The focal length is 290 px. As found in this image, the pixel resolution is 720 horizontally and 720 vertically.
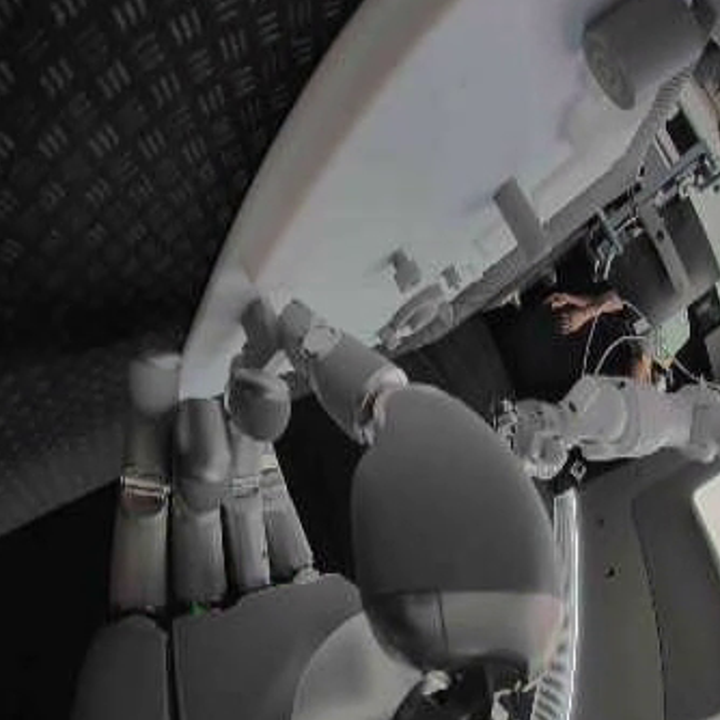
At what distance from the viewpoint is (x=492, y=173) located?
12.3 centimetres

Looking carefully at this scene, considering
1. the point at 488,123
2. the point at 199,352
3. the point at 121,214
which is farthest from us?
the point at 199,352

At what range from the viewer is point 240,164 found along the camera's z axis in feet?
0.240

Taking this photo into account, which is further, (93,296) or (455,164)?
(455,164)

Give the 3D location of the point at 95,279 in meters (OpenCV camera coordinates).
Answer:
(-0.077, -0.023, 0.064)

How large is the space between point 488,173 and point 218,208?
113 millimetres

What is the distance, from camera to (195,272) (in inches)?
3.69

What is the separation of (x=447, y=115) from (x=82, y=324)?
0.414ft

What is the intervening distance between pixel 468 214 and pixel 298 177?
11.2 centimetres

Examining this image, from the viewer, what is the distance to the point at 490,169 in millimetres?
117

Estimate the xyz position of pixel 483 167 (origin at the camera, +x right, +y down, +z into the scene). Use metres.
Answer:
(0.054, -0.067, 0.113)

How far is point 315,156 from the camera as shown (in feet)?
0.227

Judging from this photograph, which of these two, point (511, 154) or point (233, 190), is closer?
point (233, 190)

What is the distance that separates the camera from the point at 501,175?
0.129 metres

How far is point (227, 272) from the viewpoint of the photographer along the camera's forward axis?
0.096 metres

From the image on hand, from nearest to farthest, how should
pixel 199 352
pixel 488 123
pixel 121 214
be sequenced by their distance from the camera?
pixel 121 214 → pixel 488 123 → pixel 199 352

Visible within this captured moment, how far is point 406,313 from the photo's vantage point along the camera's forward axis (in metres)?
0.288

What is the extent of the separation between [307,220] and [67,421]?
0.443 feet

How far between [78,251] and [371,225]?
95 millimetres

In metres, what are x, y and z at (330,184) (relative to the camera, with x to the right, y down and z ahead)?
(-0.007, -0.038, 0.075)

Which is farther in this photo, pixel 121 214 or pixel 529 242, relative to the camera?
pixel 529 242

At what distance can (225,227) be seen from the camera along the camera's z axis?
87 mm

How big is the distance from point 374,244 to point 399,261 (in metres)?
0.022
